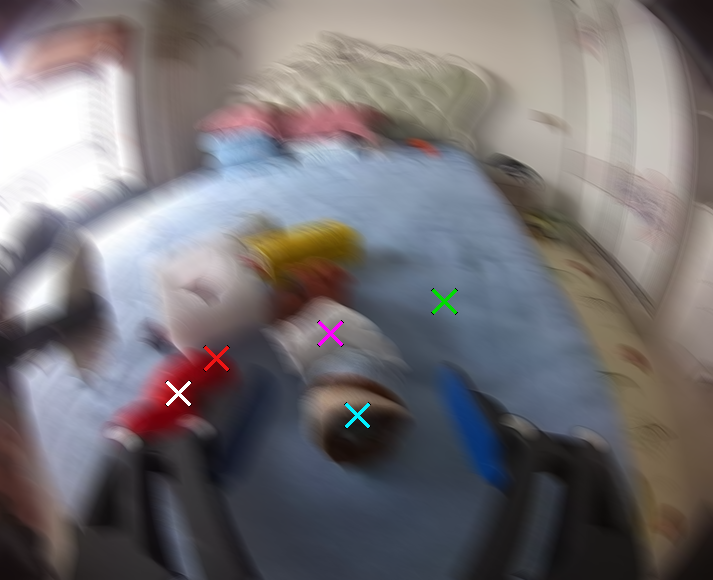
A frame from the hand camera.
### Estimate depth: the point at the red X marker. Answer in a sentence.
From where the picture was taken, the point at the red X marker is about 16.9 cm away.

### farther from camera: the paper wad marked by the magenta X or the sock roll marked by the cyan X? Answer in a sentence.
In this photo, of the paper wad marked by the magenta X and the sock roll marked by the cyan X, the more distant one is the paper wad.

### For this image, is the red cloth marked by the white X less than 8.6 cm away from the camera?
No.

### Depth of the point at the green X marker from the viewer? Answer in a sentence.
Along the camera's viewing axis, the point at the green X marker is 25.6 cm out.

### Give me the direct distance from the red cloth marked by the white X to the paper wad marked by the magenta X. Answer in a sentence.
Between the red cloth marked by the white X and the paper wad marked by the magenta X, the distance is 10.2 cm.

